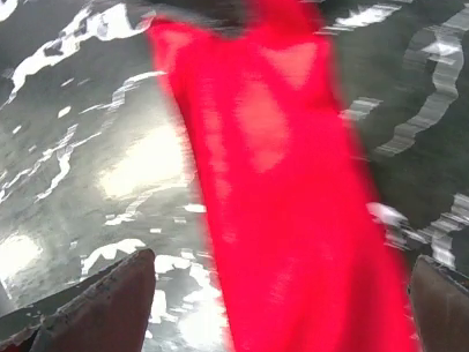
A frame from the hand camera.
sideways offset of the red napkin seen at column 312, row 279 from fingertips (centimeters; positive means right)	1.4
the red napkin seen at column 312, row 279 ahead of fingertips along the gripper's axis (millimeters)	13
